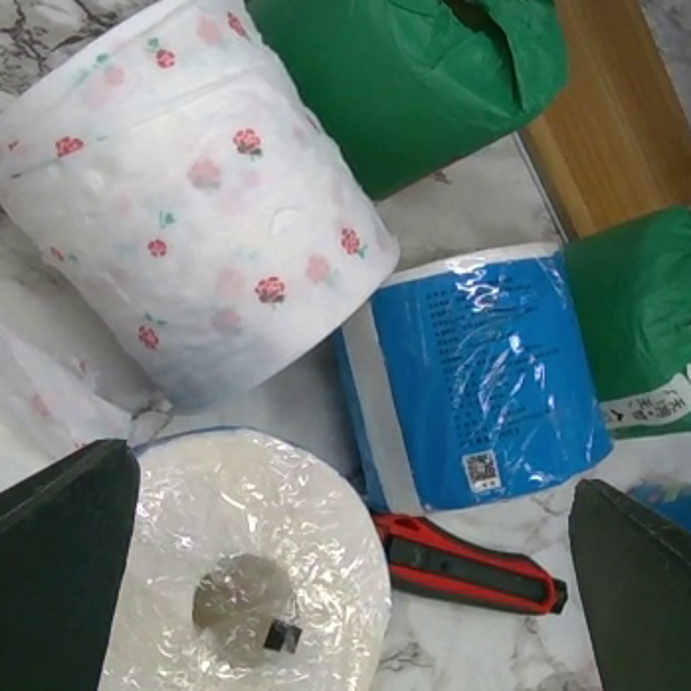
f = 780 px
(1) Would a rightward sideways sweep of the gripper, in the camera's view, be the direction that could clip the blue roll located at [466, 381]?
Solution: yes
(2) If this photo were rotated 90 degrees counterclockwise, would the green-wrapped paper towel roll located at [678, 323] be above or below the blue roll located at [466, 381]?
Solution: above
